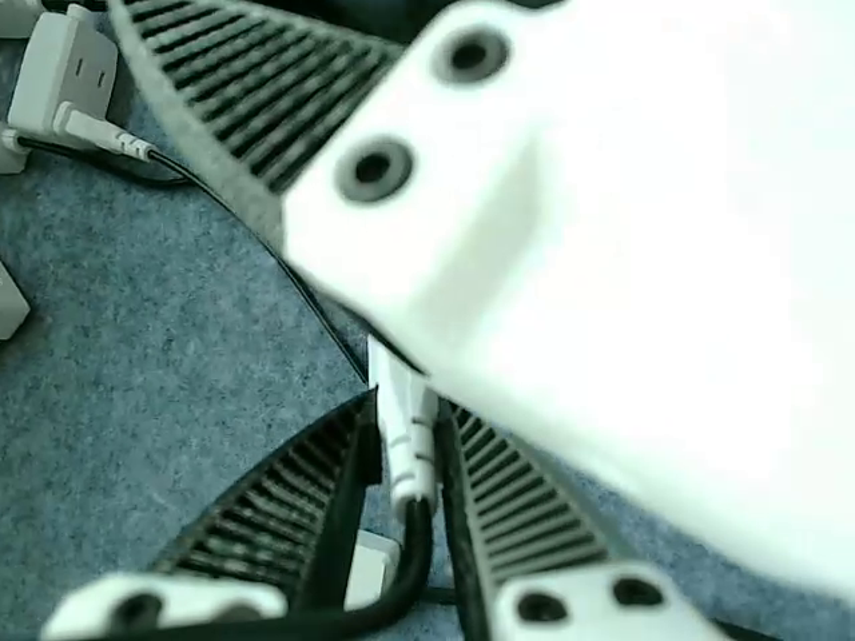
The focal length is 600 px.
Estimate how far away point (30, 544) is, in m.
0.257
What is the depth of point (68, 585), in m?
0.249
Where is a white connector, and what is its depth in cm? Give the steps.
Location: (408, 403)
Endpoints: (380, 430), (435, 420)
Size in pixels = √((435 − 380)² + (430 − 420)²) = 56 px
Real size ≈ 1.2 cm
Depth = focal length × real size ÷ size in pixels = 600 × 1.2 ÷ 56 = 12.9 cm
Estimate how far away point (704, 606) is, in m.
0.184
